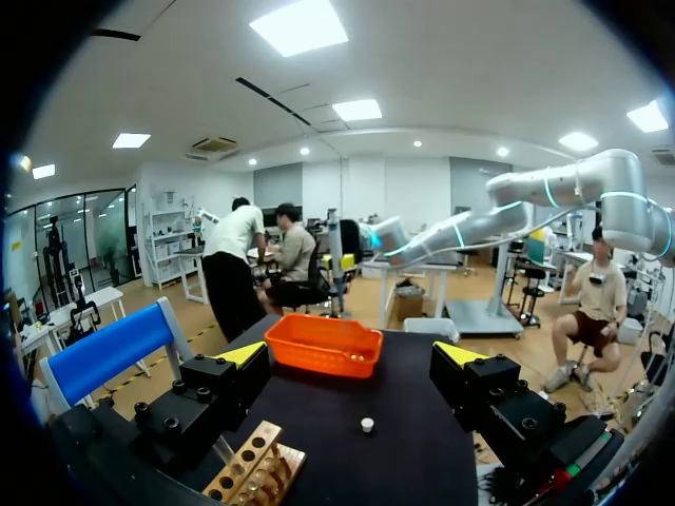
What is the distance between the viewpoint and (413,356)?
57.9 centimetres

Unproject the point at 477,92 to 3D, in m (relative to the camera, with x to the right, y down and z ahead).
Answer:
(1.472, -1.955, 1.655)

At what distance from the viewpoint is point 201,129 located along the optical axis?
2378mm

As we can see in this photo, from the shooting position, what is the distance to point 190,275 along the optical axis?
395.1 cm

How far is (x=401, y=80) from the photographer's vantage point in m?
1.755

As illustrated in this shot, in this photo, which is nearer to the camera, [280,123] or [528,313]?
[528,313]

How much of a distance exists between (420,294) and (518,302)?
1.738 metres

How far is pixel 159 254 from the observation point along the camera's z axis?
316.6 centimetres

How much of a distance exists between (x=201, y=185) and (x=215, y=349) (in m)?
4.250

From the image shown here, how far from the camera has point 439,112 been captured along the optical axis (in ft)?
7.980

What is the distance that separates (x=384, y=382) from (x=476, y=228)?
47.0 cm

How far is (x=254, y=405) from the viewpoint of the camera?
0.392 m

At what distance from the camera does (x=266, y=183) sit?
18.882 feet

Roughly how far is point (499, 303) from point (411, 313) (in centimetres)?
99.8

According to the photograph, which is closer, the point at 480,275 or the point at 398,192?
the point at 480,275

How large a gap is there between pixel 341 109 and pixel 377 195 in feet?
8.691

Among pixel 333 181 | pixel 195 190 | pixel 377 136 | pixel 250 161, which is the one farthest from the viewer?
pixel 333 181

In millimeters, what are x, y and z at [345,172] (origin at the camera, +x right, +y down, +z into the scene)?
(-61, -2244, 5180)

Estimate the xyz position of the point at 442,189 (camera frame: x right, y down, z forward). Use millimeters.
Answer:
(2184, -1723, 4653)

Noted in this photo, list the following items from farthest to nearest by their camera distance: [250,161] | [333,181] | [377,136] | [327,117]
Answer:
[333,181] > [250,161] > [377,136] > [327,117]

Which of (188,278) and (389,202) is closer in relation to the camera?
(188,278)

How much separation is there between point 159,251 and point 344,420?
180.63 inches

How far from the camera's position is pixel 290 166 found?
215.51 inches
